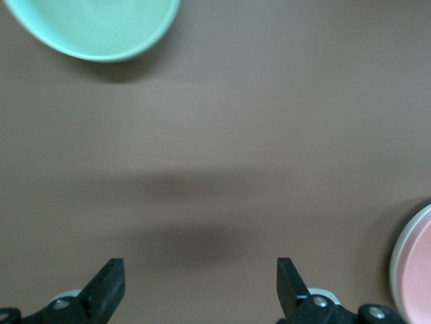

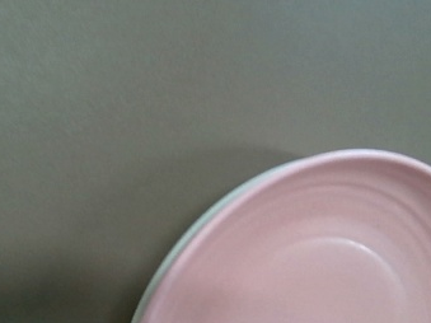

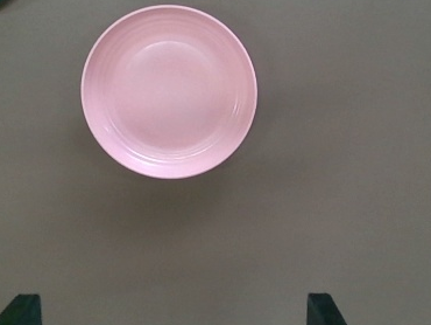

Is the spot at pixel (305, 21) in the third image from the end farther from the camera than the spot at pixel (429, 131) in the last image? no
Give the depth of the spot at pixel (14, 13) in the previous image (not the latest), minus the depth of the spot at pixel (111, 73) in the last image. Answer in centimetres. -32.7 cm
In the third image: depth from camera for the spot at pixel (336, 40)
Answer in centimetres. 51.9 cm
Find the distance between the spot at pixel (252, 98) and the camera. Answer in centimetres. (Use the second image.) 22.5 cm
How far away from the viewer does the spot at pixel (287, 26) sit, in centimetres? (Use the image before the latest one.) 23.2 cm
